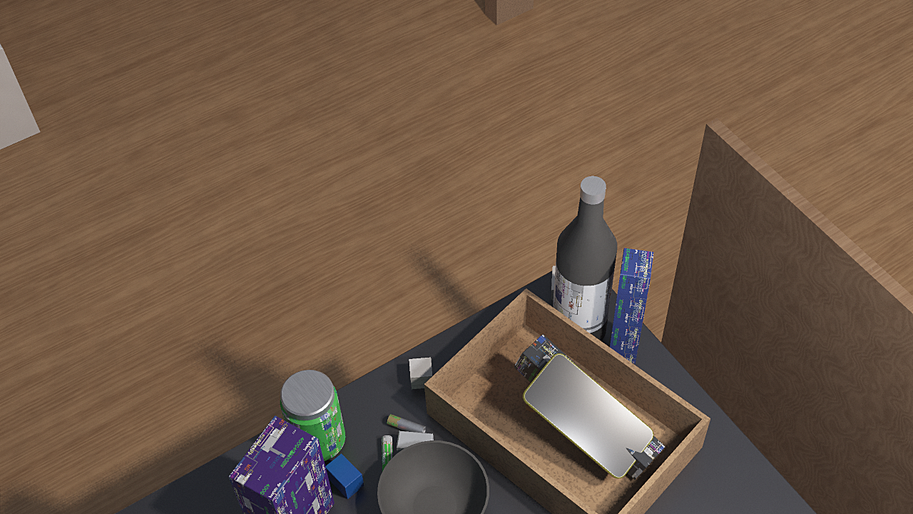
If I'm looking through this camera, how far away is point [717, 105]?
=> 3.17 metres
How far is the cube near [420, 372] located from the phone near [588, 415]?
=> 0.24 metres
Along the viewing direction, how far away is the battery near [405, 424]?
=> 1.53 metres
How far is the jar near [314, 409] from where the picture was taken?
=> 1.42 metres
